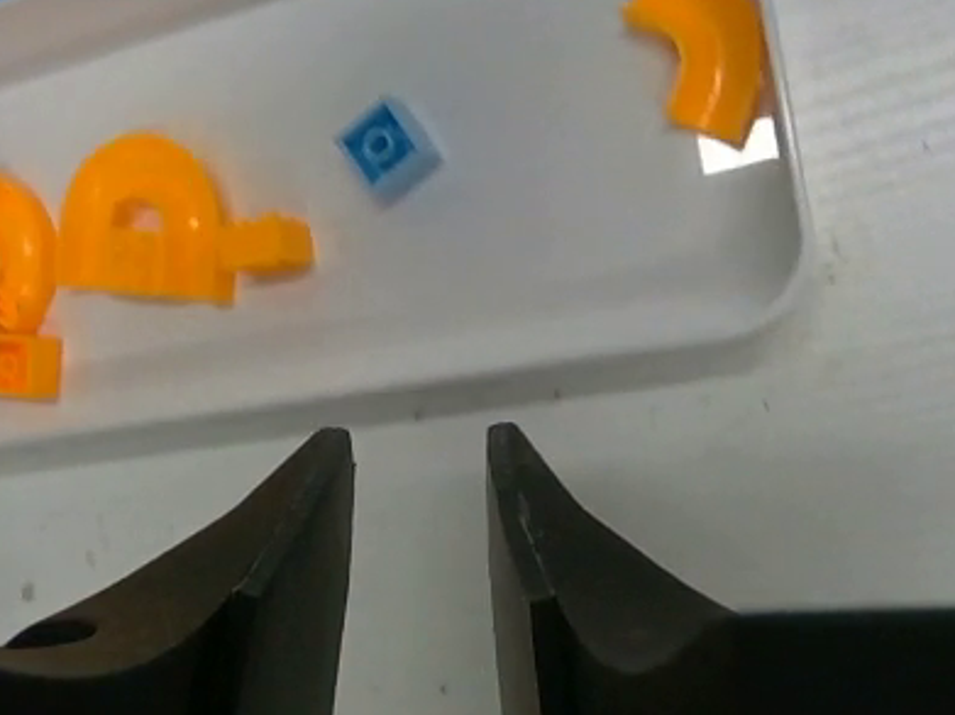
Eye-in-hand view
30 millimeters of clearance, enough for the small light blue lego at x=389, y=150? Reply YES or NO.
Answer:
YES.
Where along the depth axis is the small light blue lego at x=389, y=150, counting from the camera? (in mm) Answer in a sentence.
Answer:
The small light blue lego at x=389, y=150 is at a depth of 211 millimeters.
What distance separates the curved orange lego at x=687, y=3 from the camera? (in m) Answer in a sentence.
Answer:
The distance between the lens and the curved orange lego at x=687, y=3 is 0.192 meters.
